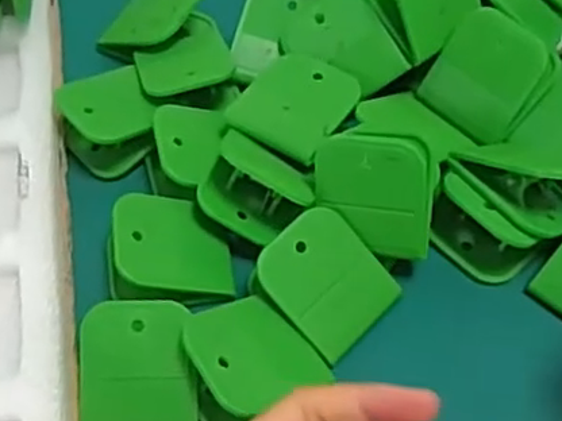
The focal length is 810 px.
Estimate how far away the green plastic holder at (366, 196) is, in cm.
34.5
